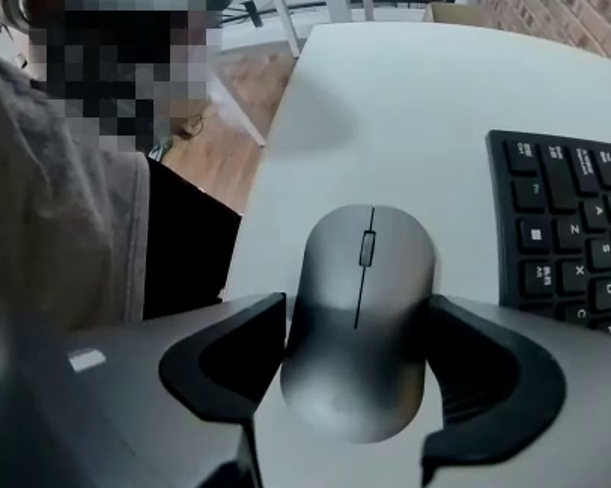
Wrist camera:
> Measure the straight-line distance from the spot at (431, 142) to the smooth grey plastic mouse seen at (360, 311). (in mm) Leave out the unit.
103
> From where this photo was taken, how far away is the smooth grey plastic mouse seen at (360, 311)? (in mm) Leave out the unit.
90
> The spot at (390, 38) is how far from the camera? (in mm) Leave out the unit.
134
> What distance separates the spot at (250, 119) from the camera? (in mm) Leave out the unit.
891
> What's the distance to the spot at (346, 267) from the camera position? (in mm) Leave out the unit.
95
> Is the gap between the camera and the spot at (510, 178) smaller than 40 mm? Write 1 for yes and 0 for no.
0
